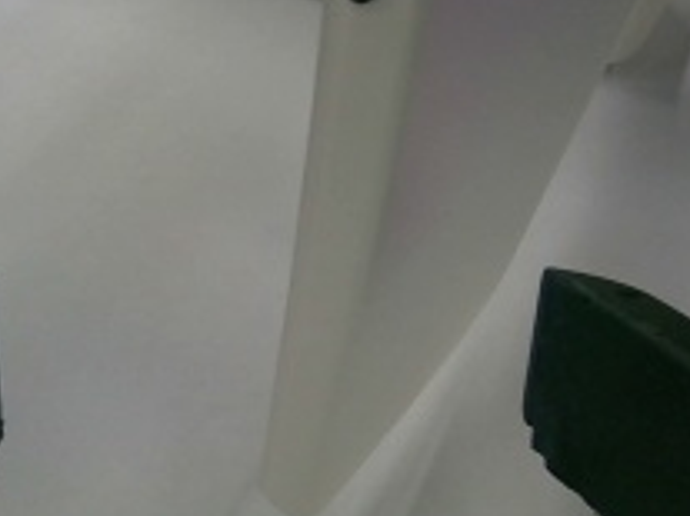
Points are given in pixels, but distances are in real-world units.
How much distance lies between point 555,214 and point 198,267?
0.12 m

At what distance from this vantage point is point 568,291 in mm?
102

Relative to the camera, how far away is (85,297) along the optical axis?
206 mm

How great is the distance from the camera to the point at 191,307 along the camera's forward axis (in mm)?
209

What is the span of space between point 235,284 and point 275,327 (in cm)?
1.9

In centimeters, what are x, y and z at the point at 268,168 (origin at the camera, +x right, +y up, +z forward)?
(-2.7, 3.1, 25.2)

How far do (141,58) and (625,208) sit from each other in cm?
18.6

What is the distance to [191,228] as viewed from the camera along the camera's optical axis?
0.752 ft

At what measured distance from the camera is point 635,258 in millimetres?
247

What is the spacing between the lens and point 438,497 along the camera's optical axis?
0.607 feet

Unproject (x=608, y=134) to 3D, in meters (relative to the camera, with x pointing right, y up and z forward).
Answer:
(0.093, 0.045, 0.286)

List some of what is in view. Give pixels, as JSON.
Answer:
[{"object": "bag", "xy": [435, 161]}]

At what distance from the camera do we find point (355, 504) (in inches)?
7.08

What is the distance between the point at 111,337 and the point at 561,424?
0.437 feet

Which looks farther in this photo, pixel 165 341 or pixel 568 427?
pixel 165 341

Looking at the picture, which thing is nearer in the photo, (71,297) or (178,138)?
(71,297)

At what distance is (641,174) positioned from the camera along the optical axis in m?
0.27

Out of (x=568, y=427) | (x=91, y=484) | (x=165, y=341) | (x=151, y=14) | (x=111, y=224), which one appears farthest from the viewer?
(x=151, y=14)
